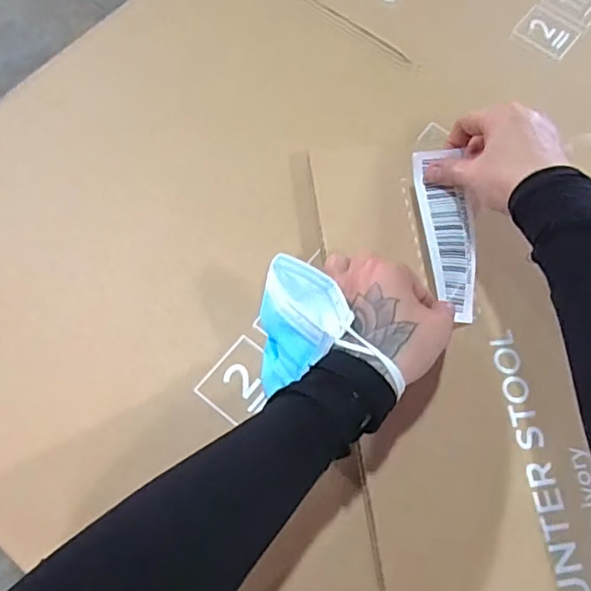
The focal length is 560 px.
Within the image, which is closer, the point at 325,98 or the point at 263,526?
the point at 263,526

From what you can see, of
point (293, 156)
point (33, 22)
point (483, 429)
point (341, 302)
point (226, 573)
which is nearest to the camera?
point (226, 573)

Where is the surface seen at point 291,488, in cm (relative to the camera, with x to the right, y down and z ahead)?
(-0.2, 11.4, 33.1)

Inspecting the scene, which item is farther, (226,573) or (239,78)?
(239,78)

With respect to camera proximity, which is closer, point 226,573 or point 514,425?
point 226,573

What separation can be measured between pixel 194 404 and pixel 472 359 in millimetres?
225

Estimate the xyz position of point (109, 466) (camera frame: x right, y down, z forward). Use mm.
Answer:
(-141, 130, 424)

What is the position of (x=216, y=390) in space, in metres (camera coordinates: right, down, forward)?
(-0.064, 0.078, 0.455)

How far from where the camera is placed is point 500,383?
43.8cm

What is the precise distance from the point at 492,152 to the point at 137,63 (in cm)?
37.0

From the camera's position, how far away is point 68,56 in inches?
22.33

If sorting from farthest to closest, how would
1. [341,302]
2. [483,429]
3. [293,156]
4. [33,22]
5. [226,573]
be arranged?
[33,22] → [293,156] → [483,429] → [341,302] → [226,573]

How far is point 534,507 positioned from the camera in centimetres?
40.6

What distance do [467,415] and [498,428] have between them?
0.084 feet

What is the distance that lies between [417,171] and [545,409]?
22.0cm

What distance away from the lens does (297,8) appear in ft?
1.967

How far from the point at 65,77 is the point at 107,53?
4.9 cm

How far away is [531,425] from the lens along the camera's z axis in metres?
0.432

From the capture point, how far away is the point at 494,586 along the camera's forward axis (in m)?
0.383

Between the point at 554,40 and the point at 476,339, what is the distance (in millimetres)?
391

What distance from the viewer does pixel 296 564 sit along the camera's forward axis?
0.408 metres

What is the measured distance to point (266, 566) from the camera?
15.96 inches

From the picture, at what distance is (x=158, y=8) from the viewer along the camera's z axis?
58.7 cm
